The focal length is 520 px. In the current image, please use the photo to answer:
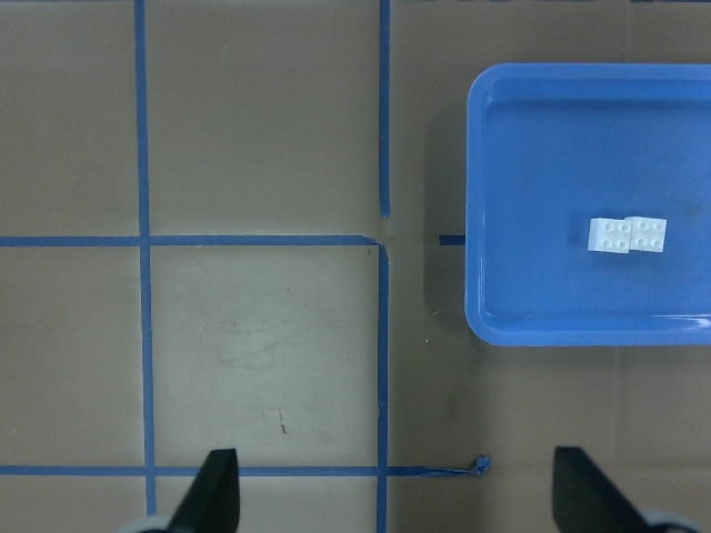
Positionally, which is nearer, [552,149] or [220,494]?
[220,494]

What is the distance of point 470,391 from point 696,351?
23.4 centimetres

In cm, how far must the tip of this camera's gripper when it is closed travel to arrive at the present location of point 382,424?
38.2

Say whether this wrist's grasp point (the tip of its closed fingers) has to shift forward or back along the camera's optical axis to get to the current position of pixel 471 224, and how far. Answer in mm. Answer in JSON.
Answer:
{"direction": "forward", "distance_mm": 324}

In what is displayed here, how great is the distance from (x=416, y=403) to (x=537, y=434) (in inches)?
5.08

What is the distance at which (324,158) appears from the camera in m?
0.511

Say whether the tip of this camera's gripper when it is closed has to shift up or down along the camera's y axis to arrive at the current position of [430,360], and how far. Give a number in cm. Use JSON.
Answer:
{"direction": "down", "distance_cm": 3.6}

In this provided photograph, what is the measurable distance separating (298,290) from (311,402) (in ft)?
0.380

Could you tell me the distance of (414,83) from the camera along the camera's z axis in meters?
0.507

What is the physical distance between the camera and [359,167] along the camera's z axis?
51.1cm

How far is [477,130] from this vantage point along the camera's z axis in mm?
480

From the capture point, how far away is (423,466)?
0.530 meters

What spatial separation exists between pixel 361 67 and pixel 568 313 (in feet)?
1.054

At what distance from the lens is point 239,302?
51.9cm

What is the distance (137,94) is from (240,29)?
4.73 inches

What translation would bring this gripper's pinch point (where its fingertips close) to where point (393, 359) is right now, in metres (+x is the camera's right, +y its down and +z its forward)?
(0.024, 0.035, 0.364)

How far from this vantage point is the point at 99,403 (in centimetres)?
52.5

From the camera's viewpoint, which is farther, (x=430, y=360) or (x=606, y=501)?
(x=430, y=360)

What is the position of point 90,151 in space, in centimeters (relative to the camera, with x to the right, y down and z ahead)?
(-26.5, -11.6, 50.9)

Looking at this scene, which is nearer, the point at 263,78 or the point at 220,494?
the point at 220,494

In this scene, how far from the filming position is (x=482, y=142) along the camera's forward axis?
50.9 centimetres

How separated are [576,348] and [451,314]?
0.432 feet

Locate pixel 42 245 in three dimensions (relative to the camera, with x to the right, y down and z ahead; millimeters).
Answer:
(-316, -23, 515)

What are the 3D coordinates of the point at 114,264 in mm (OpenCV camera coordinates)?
(-244, -4, 517)

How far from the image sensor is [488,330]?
0.492 m
